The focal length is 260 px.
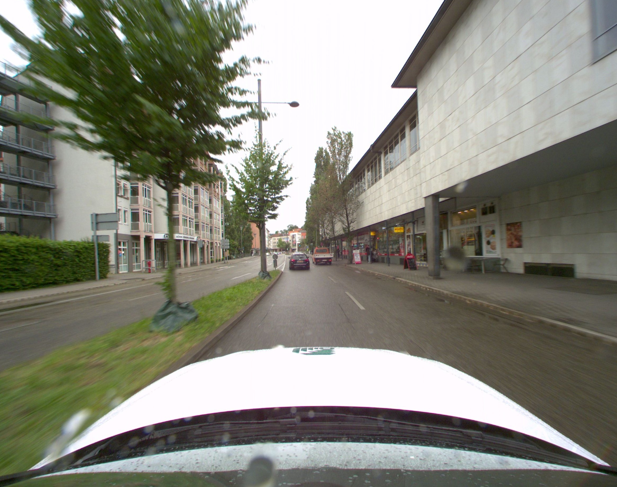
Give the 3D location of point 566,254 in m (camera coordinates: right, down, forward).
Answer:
(9.90, 0.44, 9.78)

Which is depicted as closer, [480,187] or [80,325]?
[80,325]

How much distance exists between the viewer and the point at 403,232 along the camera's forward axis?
21633 mm

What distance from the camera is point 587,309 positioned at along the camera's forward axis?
5338 mm

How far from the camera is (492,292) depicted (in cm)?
784

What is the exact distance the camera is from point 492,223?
13.3 meters

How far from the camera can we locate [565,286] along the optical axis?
7789 mm

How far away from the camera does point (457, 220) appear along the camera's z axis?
16800 mm

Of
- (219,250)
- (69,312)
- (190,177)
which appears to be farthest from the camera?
(219,250)

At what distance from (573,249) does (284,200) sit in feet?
39.9

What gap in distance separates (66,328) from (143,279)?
15.8 metres

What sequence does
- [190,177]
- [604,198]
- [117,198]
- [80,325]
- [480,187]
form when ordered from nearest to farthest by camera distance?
[190,177] < [80,325] < [604,198] < [480,187] < [117,198]

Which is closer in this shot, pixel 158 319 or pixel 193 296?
pixel 158 319

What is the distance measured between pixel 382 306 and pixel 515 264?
9.17 metres

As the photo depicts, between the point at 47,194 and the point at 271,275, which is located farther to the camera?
the point at 47,194

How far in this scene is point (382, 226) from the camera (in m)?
26.2

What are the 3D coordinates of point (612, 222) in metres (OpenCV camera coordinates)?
(9.97, -0.68, 8.38)

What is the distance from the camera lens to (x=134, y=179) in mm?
5011

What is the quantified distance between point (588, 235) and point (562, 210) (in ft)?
4.31

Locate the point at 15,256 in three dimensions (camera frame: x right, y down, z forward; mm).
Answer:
(-15473, 694, 13682)

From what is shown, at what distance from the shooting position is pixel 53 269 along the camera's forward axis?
15.6 metres

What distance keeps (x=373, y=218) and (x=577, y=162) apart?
633 inches

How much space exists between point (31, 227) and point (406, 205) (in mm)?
37504
